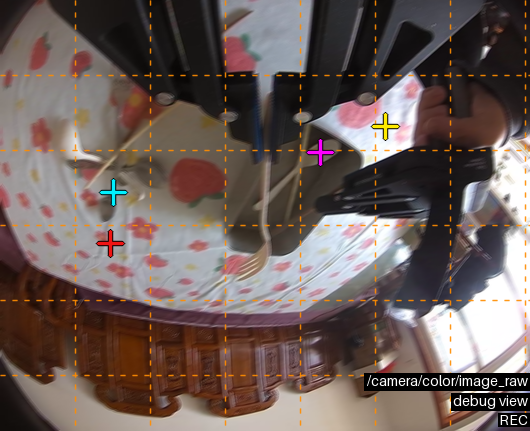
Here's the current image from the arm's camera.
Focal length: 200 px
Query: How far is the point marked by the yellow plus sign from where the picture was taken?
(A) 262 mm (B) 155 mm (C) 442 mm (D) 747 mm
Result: A
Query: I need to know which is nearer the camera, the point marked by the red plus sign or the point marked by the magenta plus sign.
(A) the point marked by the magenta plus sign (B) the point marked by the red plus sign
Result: A
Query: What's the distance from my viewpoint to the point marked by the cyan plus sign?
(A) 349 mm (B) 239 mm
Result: B
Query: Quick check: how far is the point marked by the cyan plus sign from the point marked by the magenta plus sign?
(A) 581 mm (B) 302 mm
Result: B
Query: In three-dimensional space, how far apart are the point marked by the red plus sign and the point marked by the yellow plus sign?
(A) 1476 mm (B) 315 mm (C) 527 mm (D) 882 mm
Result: C
